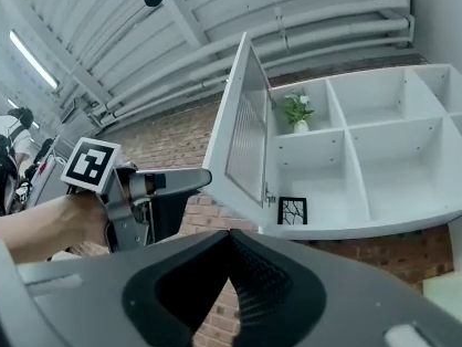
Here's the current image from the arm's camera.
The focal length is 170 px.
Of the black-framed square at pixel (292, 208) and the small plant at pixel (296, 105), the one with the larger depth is the small plant.
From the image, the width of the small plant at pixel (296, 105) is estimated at 12.6 centimeters.
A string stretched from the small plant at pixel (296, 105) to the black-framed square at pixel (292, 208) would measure 47.0 centimeters.
